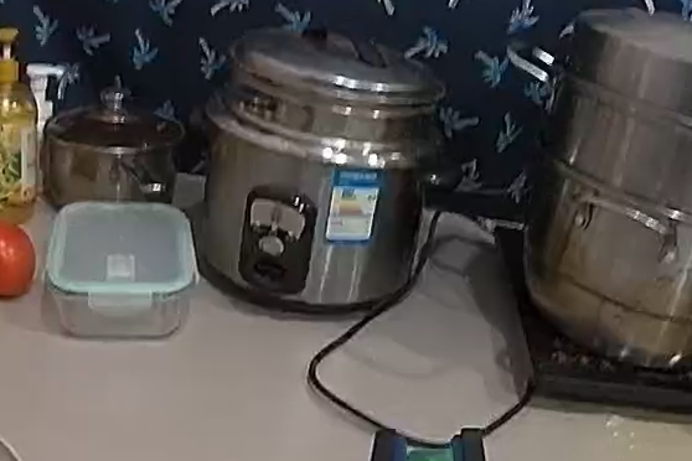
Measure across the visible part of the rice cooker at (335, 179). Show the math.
Physical size ≈ 22.6 cm
Opposite edges: (207, 153), (422, 197)
Size in the image = √((422 − 207)² + (197 − 153)²) = 219 px
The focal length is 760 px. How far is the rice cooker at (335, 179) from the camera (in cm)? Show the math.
Depth = focal length × physical size / size in the image = 760 × 22.6 / 219 = 78.4 cm
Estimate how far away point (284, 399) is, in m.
0.662
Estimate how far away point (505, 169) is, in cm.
107.8
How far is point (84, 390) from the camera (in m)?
0.606
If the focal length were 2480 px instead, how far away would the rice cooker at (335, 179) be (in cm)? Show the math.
Depth = focal length × physical size / size in the image = 2480 × 22.6 / 219 = 255.9 cm
